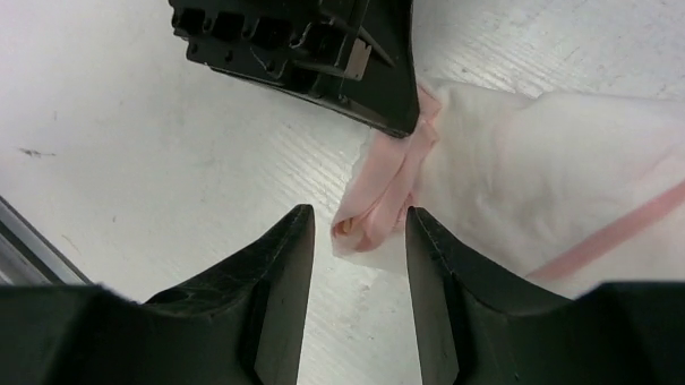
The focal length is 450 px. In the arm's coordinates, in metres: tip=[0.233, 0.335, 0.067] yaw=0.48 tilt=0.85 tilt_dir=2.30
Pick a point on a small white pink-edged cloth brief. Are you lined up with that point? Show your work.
Small white pink-edged cloth brief: at (580, 190)
Where the gripper would land if lowered vertically: (388, 186)
Offset right in the picture ≈ 0.084 m
Offset up in the picture ≈ 0.000 m
Picture right, in the arm's axes = (cos(yaw), sin(yaw)) = (cos(0.48), sin(0.48)) = (0.887, 0.462)
Picture up, in the arm's axes = (-sin(yaw), cos(yaw)) = (-0.462, 0.887)
Move = offset right × picture right + offset up × picture up = 0.084 × (0.887, 0.462) + 0.000 × (-0.462, 0.887) = (0.075, 0.039) m
Goal = tip + move = (0.233, 0.335) + (0.075, 0.039) = (0.308, 0.374) m
Length of the move = √(0.075² + 0.039²) = 0.085 m
Lined up (within 0.02 m)? 0.085 ≥ 0.02, so no
